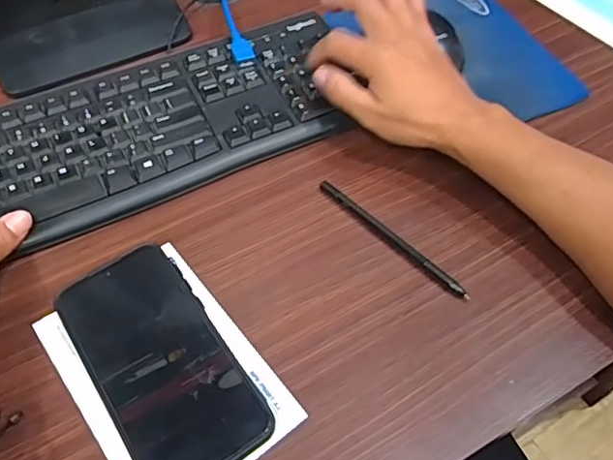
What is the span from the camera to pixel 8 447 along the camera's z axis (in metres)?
0.33

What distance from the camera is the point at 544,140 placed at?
1.290 feet

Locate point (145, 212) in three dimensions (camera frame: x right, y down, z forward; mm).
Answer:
(-127, -14, 434)

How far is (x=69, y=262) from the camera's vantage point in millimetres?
409

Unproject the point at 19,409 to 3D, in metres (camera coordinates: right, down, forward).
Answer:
(-0.178, 0.111, 0.341)

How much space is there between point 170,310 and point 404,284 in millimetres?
162

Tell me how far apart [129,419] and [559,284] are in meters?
0.30

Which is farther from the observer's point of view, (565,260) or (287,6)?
(287,6)

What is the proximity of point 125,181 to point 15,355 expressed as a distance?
14.6cm

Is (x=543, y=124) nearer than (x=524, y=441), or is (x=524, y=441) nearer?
(x=543, y=124)

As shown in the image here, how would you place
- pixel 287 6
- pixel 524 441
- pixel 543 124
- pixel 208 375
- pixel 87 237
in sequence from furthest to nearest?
pixel 524 441 > pixel 287 6 > pixel 543 124 > pixel 87 237 > pixel 208 375

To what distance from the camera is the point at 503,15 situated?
0.57 m

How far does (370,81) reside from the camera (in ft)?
1.38

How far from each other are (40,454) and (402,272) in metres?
0.26

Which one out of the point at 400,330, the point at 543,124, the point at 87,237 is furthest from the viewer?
the point at 543,124

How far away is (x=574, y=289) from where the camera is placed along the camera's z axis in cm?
39.2

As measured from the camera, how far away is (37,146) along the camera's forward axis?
44.4 cm

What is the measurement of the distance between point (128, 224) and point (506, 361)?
28.9cm

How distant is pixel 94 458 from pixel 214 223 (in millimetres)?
180

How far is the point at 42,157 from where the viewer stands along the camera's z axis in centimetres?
43.8

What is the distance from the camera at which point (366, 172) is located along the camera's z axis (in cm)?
45.3

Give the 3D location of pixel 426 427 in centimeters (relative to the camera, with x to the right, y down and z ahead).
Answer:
(7.2, 11.9, 33.9)

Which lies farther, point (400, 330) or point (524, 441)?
point (524, 441)
